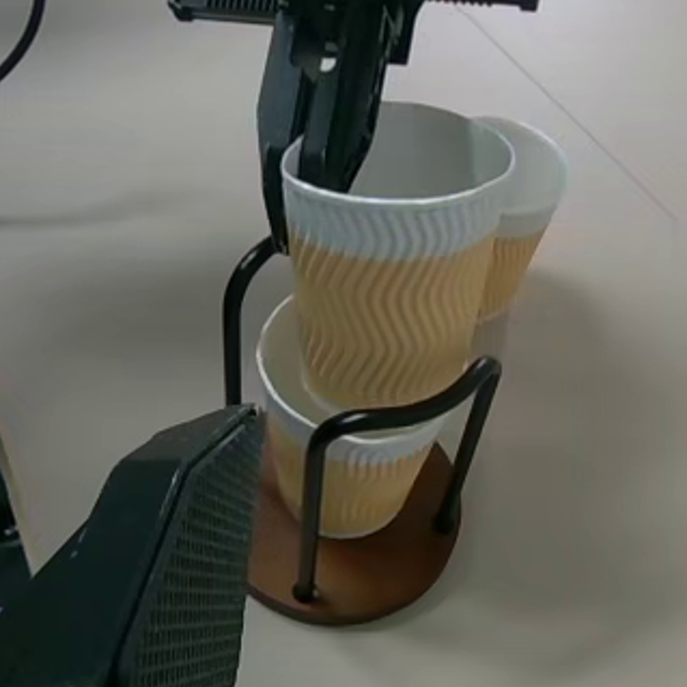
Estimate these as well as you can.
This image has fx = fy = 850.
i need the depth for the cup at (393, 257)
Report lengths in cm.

It's roughly 23.5 cm from the lens.

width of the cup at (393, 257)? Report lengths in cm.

It measures about 5.9 cm.

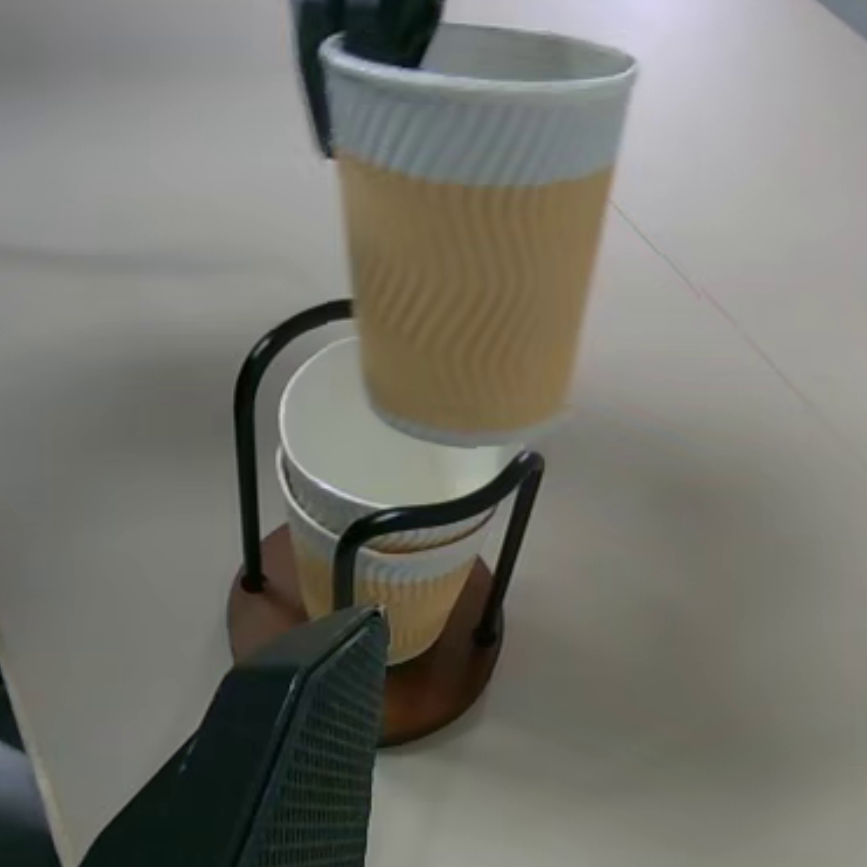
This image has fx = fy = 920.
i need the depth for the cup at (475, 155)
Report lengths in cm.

It's roughly 19.0 cm from the lens.

